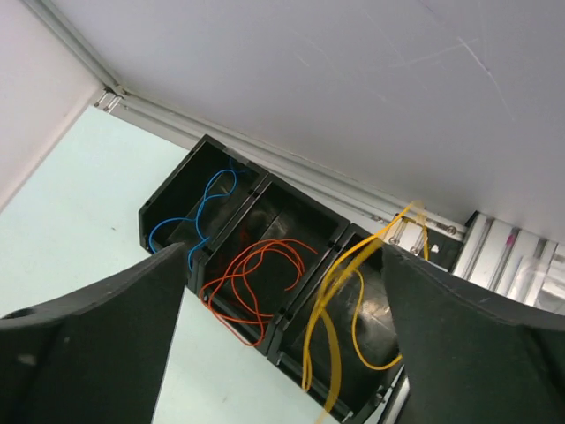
Give me the range from the camera to the surface at column 481, row 334. In centimeters, please. Leave out the unit. 7.5
Guess how far the surface at column 431, row 215 is from the lens. In centimeters, please. Leave out the unit. 49.0
Is the surface at column 64, row 385 more remote from the camera than the surface at column 505, row 155? Reply YES or NO. NO.
Please report the distance between the lens and the surface at column 503, row 174. In centimeters, please. Leave out the unit. 34.8
What is the direct line distance between the surface at column 503, row 174 and the surface at column 88, row 360? In centimeters, please. Leave out the unit. 38.7
Identify the one closer to the camera: the surface at column 473, row 52 or the surface at column 88, row 360. surface at column 88, row 360
